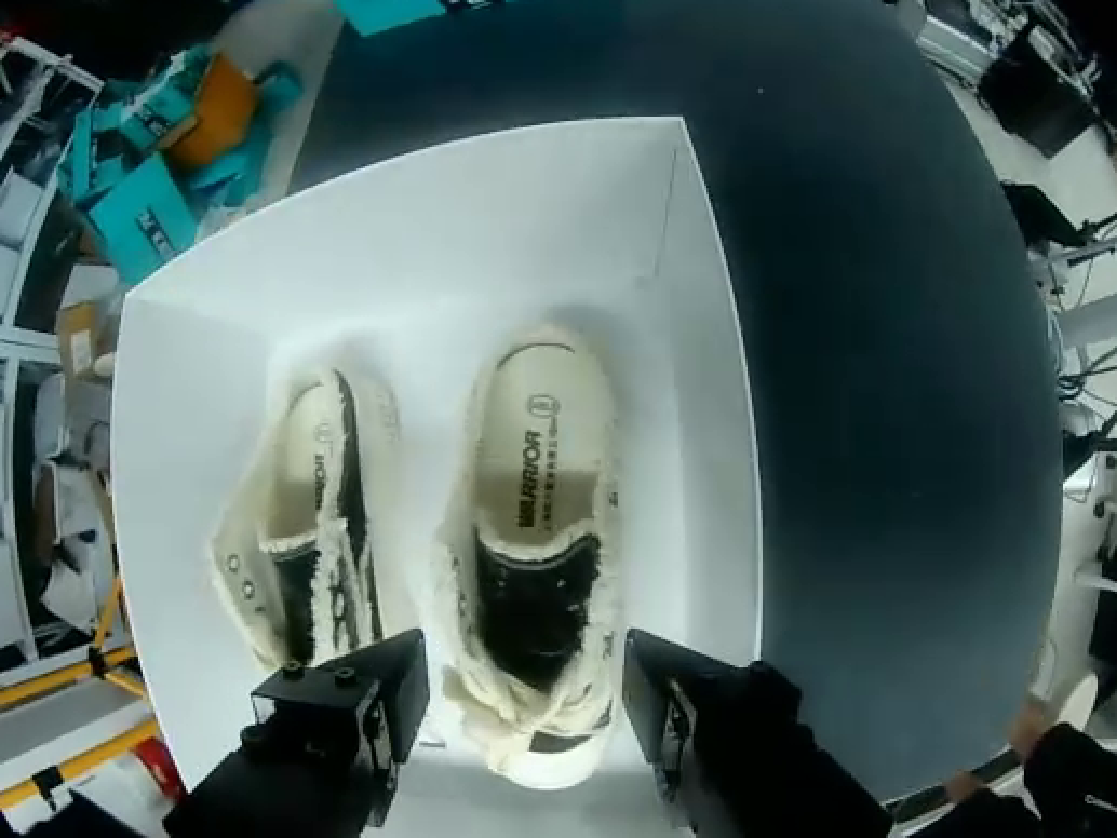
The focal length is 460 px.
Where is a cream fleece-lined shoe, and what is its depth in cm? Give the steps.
Position in the image: (536, 547)
Edges: (431, 561), (617, 555)
Size in pixels = √((617 − 431)² + (561 − 555)²) = 186 px
True size ≈ 7.8 cm
Distance = focal length × true size / size in pixels = 460 × 7.8 / 186 = 19.3 cm
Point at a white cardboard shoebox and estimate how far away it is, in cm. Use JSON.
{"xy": [441, 221], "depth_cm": 18.5}
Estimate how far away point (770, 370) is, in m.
0.241
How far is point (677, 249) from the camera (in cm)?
18.6
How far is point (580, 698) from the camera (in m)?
0.189
